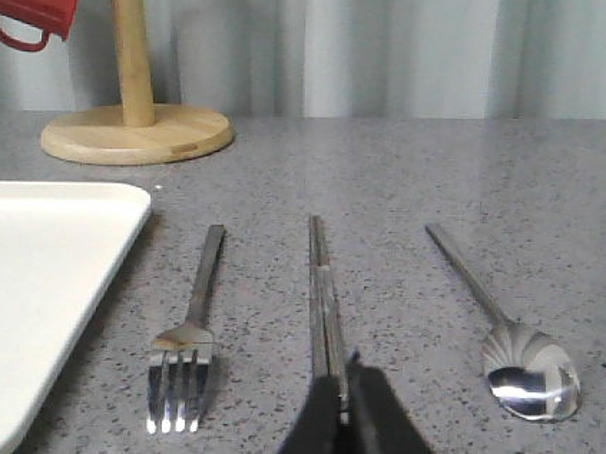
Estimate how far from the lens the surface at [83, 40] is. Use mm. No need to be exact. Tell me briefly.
It's 653 mm away.
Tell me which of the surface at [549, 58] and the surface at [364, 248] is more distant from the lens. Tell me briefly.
The surface at [549, 58], I'd say.
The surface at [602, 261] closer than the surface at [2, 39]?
Yes
